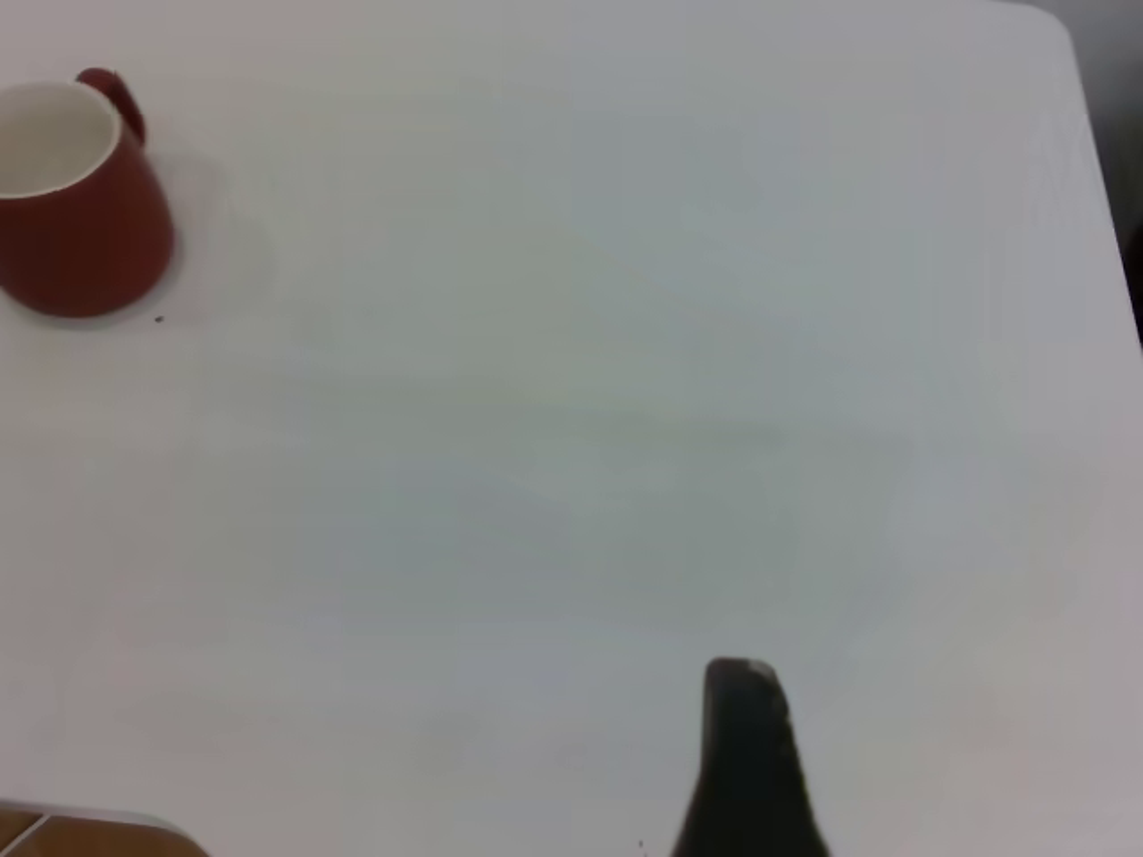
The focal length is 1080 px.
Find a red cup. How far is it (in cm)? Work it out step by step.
Position in the image: (84, 213)
Edges: (86, 70), (86, 315)
Size in the image = 315 − 70 = 245 px
Physical size ≈ 12.3 cm
Distance = focal length × physical size / size in the image = 1080 × 12.3 / 245 = 54.2 cm
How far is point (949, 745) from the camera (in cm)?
46.8
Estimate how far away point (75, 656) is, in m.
0.476
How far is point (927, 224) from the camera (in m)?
0.613
